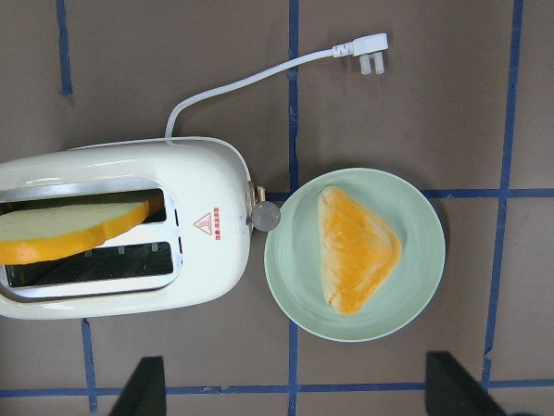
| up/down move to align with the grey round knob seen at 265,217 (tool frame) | up 33 mm |
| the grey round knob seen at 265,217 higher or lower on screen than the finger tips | higher |
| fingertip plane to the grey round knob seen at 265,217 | 190 mm |
